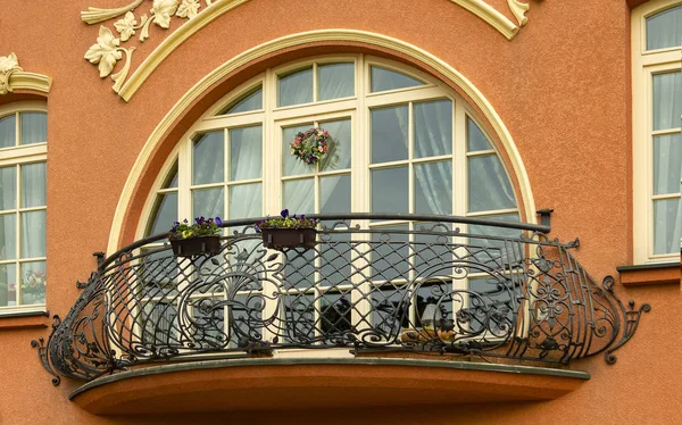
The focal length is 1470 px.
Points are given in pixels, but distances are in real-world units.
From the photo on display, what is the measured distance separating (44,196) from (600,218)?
5.54 meters

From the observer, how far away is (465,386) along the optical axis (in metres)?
10.8

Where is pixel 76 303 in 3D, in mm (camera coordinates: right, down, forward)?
(-2278, 789, 12672)

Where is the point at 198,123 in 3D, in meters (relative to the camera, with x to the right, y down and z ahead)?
(-1.28, -0.80, 13.21)

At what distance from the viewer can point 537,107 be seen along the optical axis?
1152 cm

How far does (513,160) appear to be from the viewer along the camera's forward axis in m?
11.5

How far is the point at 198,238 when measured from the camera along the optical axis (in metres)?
11.3

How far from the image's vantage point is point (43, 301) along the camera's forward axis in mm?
13656

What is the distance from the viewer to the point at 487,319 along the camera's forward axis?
10.6 metres

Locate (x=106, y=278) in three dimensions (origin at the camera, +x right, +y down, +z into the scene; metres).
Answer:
(-1.99, 0.56, 12.45)

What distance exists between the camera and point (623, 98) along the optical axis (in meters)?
11.2

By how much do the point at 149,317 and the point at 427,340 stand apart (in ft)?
8.13

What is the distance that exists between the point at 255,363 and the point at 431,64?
291 centimetres

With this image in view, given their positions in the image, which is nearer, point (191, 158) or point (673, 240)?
point (673, 240)

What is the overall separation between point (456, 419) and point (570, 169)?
213 cm

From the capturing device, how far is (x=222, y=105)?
517 inches

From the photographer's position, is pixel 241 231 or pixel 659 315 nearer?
pixel 659 315

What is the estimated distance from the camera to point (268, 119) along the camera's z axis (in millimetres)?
12875

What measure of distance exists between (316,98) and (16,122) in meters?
3.29

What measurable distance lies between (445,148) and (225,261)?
2.06 meters
